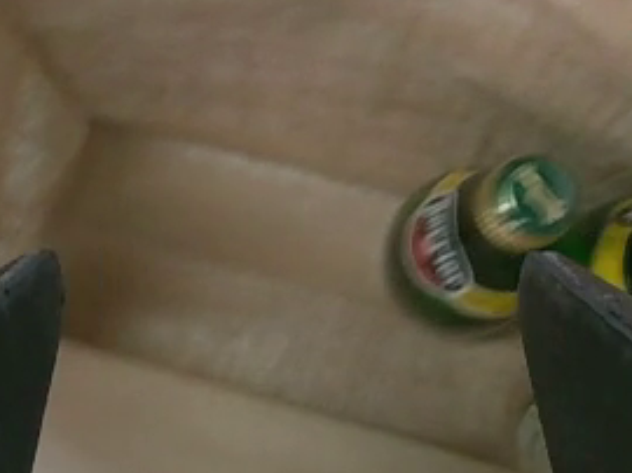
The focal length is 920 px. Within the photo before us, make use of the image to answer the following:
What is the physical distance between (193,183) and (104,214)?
0.05 metres

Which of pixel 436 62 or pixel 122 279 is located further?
pixel 122 279

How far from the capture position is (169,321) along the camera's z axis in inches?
17.54

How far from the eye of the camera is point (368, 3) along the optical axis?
31.9 centimetres

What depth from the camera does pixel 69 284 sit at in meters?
0.45

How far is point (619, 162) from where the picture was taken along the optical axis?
0.34m

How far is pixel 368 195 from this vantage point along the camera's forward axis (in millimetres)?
457

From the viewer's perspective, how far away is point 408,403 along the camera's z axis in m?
0.44

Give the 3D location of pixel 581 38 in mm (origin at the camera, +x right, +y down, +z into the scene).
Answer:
(86, -64, 293)

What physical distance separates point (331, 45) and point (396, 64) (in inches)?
1.09

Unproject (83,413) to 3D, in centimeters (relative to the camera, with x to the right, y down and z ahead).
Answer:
(-9.3, 7.0, 37.0)

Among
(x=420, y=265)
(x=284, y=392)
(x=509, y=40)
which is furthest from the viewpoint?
(x=284, y=392)

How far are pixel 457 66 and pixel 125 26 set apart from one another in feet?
0.42

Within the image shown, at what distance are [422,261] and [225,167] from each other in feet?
0.49

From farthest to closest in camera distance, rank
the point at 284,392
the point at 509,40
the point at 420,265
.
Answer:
the point at 284,392
the point at 420,265
the point at 509,40

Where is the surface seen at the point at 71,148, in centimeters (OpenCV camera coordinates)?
(-11.7, -4.2, 43.2)

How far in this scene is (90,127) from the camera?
0.46 m

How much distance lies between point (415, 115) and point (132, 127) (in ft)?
0.49

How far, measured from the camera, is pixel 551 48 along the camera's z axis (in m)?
0.31

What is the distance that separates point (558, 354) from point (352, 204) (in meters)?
0.32

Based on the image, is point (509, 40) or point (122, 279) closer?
point (509, 40)

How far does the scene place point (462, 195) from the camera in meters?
0.32
